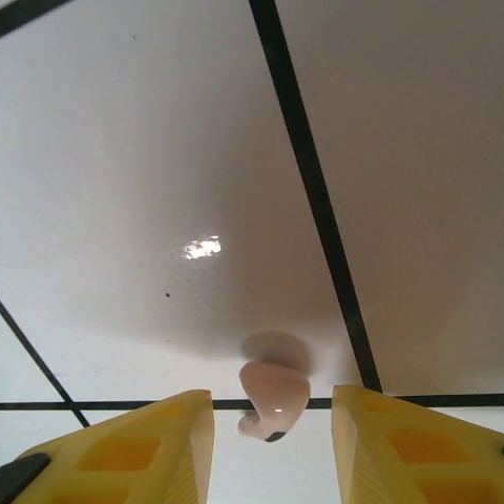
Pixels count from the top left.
If a vertical crop line were drawn between the tile at (113, 177) and the earbud at (277, 389), which side, right or left, should you keep to retain the earbud at (277, 389)? Return JSON. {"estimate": "right"}
To slide the earbud at (277, 389) until it touches the tile at (113, 177), which way, left or right, must the earbud at (277, 389) be pushed as seen in the image? Return JSON. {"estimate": "left"}
